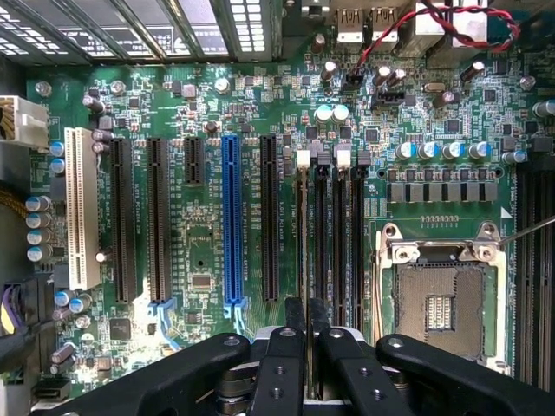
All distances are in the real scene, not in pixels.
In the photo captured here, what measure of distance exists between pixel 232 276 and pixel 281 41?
4.95 inches

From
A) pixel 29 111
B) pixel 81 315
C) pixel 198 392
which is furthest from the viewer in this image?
pixel 81 315

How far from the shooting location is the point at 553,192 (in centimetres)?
18.8

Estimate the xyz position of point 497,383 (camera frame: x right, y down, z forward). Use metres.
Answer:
(0.053, 0.042, 0.082)

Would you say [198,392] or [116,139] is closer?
[198,392]

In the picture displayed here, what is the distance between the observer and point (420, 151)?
187 mm

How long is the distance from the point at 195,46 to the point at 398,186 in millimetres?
130

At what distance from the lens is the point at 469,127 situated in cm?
18.9

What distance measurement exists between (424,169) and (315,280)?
8.7 cm

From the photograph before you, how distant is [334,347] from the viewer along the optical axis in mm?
104

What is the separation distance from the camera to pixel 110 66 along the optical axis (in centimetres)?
18.7

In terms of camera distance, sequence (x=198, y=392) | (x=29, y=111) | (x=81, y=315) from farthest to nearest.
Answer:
(x=81, y=315) > (x=29, y=111) > (x=198, y=392)

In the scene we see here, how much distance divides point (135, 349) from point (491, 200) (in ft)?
0.706

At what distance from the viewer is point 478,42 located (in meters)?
0.155

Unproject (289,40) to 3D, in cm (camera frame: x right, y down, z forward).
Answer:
(0.7, -9.5, 18.7)

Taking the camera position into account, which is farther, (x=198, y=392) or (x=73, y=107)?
(x=73, y=107)

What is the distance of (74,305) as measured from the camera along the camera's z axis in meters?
0.184

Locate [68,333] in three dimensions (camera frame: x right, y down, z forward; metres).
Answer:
(-0.119, 0.069, 0.192)

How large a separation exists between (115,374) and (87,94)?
0.159 meters

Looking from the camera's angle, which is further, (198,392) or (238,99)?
(238,99)

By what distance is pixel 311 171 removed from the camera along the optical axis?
18.9 centimetres

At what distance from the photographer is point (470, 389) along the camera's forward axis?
0.082 metres

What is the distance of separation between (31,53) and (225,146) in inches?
4.27
